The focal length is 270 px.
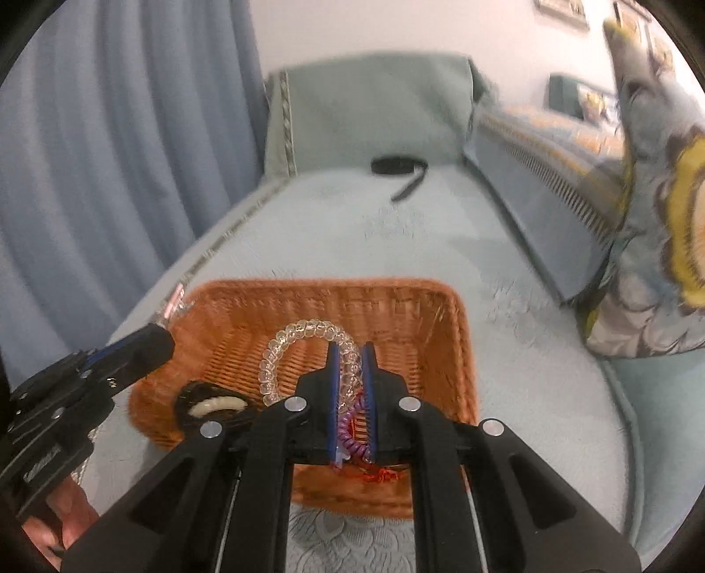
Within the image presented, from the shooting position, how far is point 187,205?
2.162ft

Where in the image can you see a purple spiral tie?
(353, 434)

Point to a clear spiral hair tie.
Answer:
(278, 351)

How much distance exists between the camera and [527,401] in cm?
20.4

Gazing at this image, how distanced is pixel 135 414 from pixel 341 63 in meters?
1.095

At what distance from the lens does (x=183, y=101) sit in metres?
0.509

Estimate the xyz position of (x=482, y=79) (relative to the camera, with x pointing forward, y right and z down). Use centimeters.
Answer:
(69.9, 48.3, -76.5)

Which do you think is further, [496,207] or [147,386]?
[496,207]

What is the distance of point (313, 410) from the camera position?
7.7 centimetres

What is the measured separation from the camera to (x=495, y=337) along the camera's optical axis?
0.883 feet

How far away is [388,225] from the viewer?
49.5cm

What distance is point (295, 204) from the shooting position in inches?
26.08

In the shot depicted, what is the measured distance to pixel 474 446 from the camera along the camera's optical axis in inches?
2.44

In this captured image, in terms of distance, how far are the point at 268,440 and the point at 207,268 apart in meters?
0.481

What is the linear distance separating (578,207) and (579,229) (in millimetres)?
33

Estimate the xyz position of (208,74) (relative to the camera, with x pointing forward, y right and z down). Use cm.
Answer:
(61.9, -49.4, -72.7)

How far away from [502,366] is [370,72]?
975mm

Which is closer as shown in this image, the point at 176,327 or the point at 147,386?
the point at 147,386

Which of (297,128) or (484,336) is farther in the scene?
(297,128)
